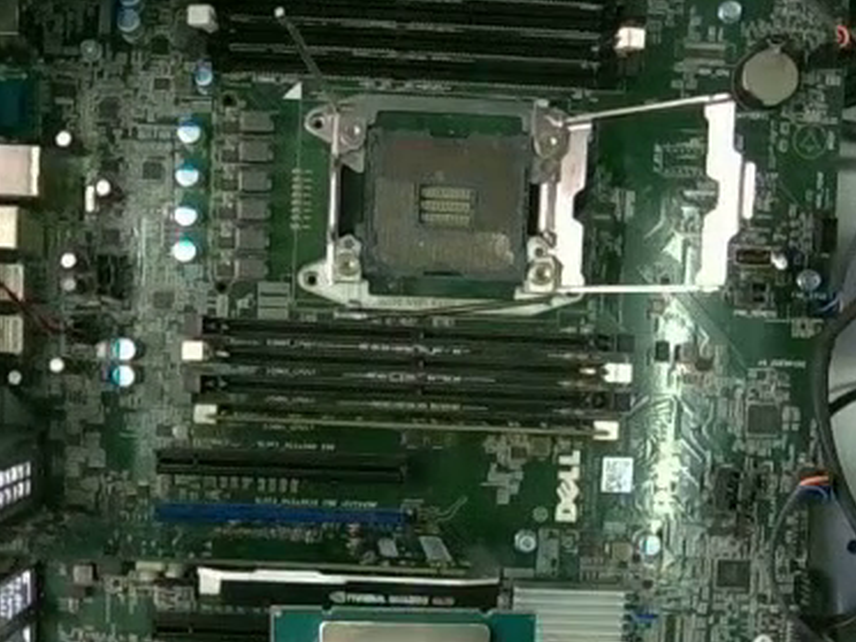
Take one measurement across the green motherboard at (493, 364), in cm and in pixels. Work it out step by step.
Actual size ~ 29.1 cm
Edges: (14, 371), (805, 361)
Apparent size = sqrt((805 - 14)**2 + (371 - 361)**2) = 791 px
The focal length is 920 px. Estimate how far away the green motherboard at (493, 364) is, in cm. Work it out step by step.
Distance = focal length * actual size / apparent size = 920 * 29.1 / 791 = 33.8 cm
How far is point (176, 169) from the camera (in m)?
0.329
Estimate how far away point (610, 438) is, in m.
0.319
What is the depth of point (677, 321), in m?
0.335
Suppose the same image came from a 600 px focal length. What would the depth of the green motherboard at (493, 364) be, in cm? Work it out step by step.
Distance = focal length * actual size / apparent size = 600 * 29.1 / 791 = 22.1 cm
